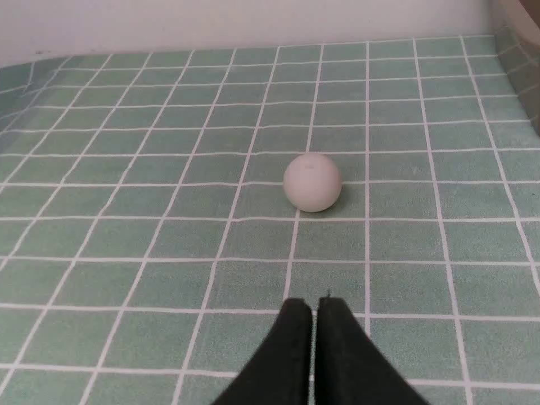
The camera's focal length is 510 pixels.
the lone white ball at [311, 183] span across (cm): 4.7
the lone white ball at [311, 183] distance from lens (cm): 40.3
